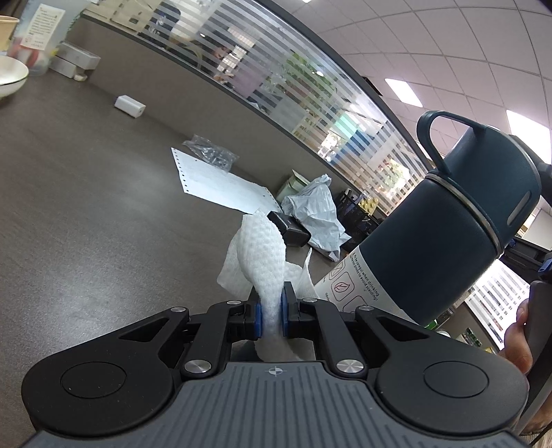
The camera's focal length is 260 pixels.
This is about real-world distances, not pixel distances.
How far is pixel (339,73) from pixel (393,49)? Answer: Roughly 2981 millimeters
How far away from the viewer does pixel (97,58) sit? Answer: Roughly 329 millimeters
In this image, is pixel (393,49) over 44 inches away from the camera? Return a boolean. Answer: True
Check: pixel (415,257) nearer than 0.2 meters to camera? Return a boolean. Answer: True
